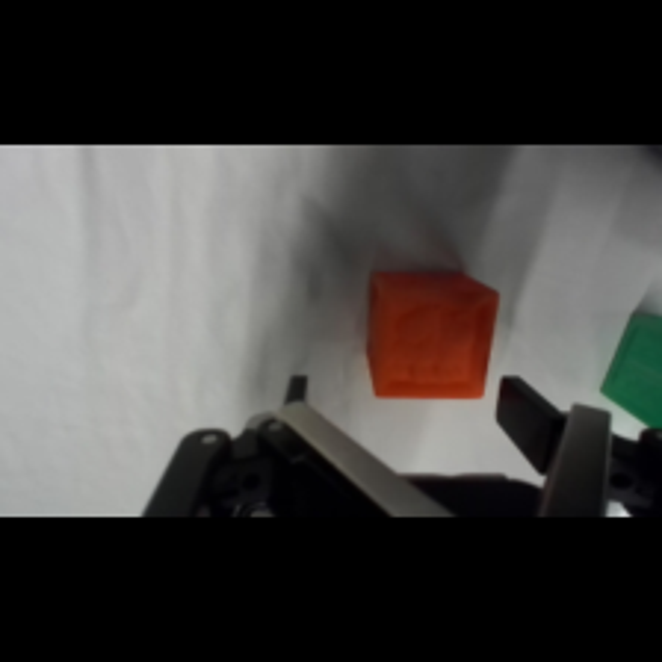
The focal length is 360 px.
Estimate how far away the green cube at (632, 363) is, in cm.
21.3
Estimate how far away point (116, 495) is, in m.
0.266
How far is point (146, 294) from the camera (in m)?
0.217
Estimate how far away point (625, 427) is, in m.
0.237
